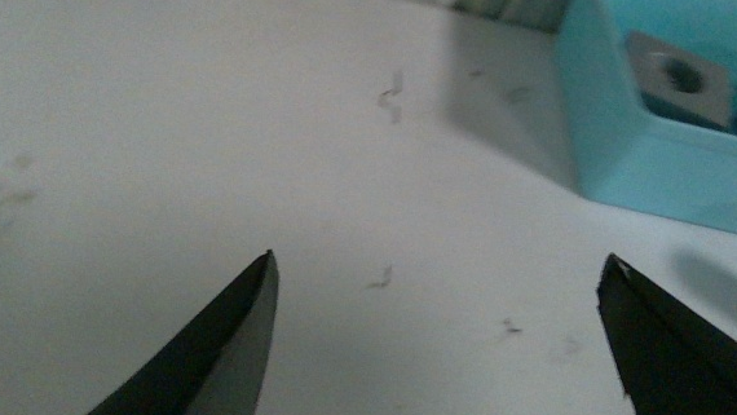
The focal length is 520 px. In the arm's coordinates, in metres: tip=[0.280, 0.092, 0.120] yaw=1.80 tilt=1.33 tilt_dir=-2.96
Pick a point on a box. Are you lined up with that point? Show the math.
Box: at (644, 162)
Spot straight below the gripper: below the picture
Error right in the picture ≈ 0.222 m
Error up in the picture ≈ 0.210 m
Picture right, in the arm's axes = (cos(yaw), sin(yaw)) = (cos(1.80), sin(1.80)) = (-0.227, 0.974)
Picture up, in the arm's axes = (-sin(yaw), cos(yaw)) = (-0.974, -0.227)
Move = error right × picture right + error up × picture up = 0.222 × (-0.227, 0.974) + 0.210 × (-0.974, -0.227) = (-0.255, 0.169) m
Target = tip + move = (0.280, 0.092) + (-0.255, 0.169) = (0.025, 0.261) m
Distance to move = √((-0.255)² + 0.169²) = 0.306 m
Lined up (within 0.02 m)? 0.306 ≥ 0.02, so no
